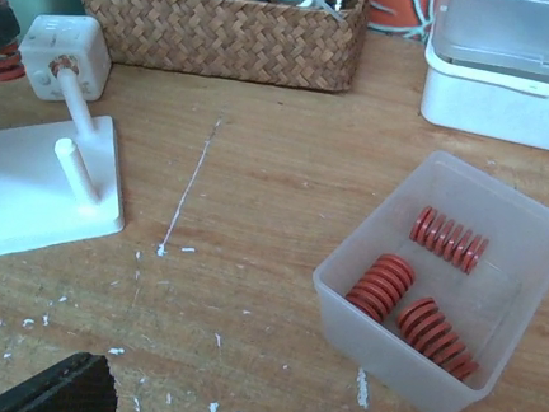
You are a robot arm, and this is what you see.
the smaller red spring seen at (433,232) distance from fingertips ... 271 mm
the plastic bin seen at (489,303) lateral side relative to the gripper ... right
the plastic bin seen at (489,303) along-axis offset from the jaw tips ... 214 mm
